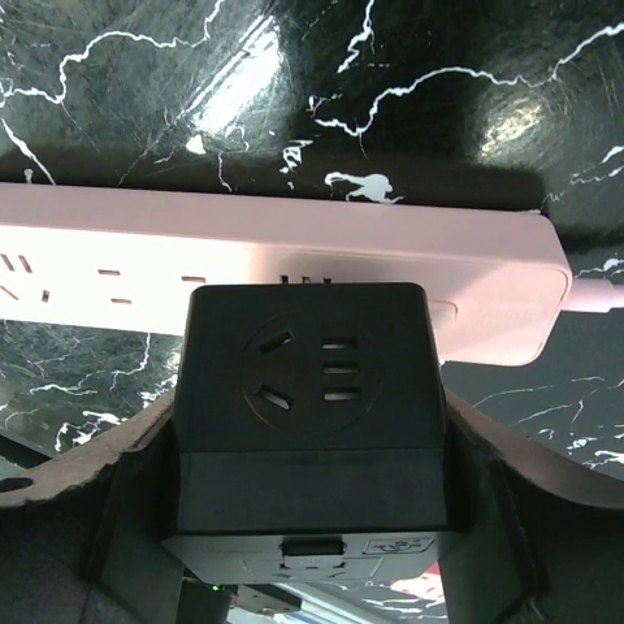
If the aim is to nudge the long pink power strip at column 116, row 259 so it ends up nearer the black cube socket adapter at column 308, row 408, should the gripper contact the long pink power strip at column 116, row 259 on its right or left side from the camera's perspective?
left
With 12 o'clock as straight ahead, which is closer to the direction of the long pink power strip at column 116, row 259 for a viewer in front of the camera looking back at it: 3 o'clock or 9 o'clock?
3 o'clock
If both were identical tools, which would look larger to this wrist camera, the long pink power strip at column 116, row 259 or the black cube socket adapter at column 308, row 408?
the black cube socket adapter
